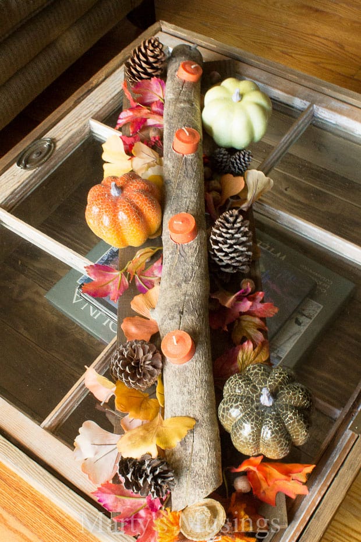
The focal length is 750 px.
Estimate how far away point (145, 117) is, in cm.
112.6
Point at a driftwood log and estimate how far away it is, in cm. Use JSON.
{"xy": [188, 296], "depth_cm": 89.1}
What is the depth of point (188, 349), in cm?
83.7
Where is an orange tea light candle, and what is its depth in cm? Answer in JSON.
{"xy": [178, 347], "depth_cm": 84.0}
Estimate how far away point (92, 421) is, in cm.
87.3
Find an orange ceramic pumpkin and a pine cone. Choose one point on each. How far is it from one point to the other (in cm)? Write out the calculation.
Orange ceramic pumpkin: pixel (124, 210), depth ~ 93.5 cm
Pine cone: pixel (231, 242), depth ~ 91.8 cm
Gap across the image ~ 14.0 cm
Depth gap = 93.5 - 91.8 = 1.7 cm
Total distance = sqrt(gap across the image**2 + depth gap**2) = sqrt(14.0**2 + 1.7**2) = 14.1 cm
